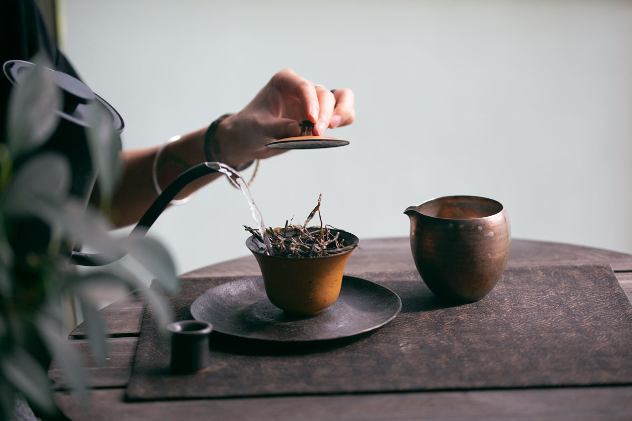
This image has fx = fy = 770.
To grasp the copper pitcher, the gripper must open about 10.0 centimetres.
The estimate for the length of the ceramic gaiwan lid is 7.7 centimetres.
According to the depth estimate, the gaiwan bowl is 66.2 centimetres from the camera.
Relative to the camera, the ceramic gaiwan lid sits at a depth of 70.7 centimetres.
